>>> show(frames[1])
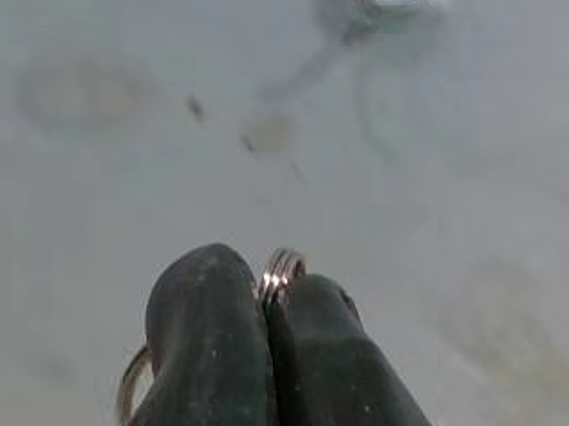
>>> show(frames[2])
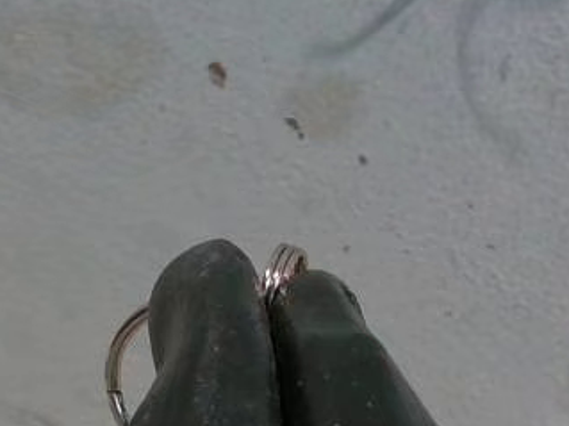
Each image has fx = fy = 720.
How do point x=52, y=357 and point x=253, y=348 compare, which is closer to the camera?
Point x=253, y=348.

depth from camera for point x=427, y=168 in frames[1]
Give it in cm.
36.7cm.

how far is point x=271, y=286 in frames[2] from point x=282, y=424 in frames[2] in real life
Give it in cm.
3.0cm.

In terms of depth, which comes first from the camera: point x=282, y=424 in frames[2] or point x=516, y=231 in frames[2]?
Point x=282, y=424 in frames[2].

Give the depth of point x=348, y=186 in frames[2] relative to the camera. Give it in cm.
26.4cm.

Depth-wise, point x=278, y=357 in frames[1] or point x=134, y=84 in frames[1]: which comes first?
Point x=278, y=357 in frames[1].

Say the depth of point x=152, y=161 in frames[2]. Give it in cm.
28.2cm.

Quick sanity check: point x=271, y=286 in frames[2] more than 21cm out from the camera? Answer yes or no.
No.

